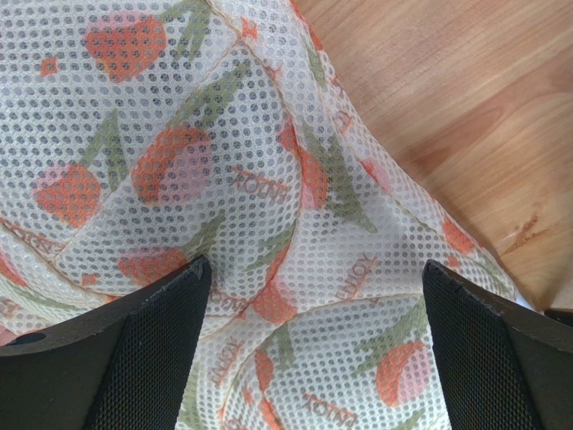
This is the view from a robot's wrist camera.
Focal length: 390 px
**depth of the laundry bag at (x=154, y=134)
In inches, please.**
5.0 inches

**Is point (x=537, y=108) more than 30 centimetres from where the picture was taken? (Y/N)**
N

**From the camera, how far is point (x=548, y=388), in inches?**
2.5 inches

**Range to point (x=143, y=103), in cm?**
12.5 centimetres

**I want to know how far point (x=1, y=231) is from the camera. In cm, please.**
13.8 centimetres

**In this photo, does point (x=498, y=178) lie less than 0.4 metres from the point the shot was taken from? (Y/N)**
Y

